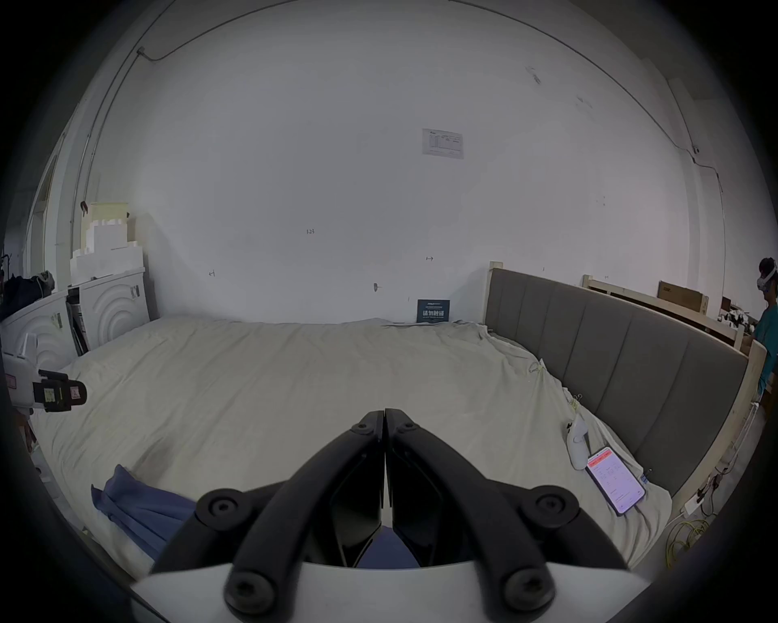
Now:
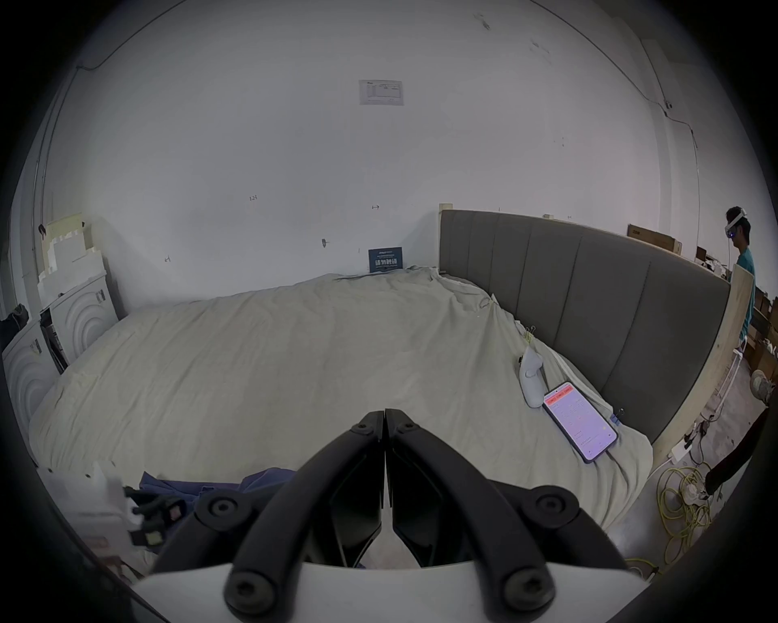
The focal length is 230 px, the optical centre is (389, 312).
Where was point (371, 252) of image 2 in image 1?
[420, 302]
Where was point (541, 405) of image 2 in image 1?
[584, 468]
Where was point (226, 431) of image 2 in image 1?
[282, 476]
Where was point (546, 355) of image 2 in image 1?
[590, 421]
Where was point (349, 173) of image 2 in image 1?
[407, 221]
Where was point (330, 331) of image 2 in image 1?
[387, 383]
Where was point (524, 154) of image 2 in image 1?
[569, 214]
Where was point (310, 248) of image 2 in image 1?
[361, 290]
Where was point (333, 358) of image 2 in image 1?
hidden
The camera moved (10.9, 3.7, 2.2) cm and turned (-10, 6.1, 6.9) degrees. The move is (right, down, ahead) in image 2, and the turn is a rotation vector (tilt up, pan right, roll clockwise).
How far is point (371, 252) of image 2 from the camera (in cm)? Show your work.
Same point in image 1: (420, 302)
Lens distortion: small
Without the rotation = (420, 302) rotated by (10, -6.1, -6.9) degrees = (392, 259)
Disparity in x = 392 - 371 = 21 px
Pixels from centre = 392 - 389 = 3 px
Depth = (focal length * move right - pixels from centre * move ahead) / disparity = (230 * 10.9 - 3 * 2.2) / 21 = (2507 - 6.6) / 21 = 2500.4 / 21 = 119.1 cm
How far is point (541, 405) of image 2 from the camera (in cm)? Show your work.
Same point in image 1: (584, 468)
Lens distortion: too large to triangulate
Estimated depth: about 34.6 cm
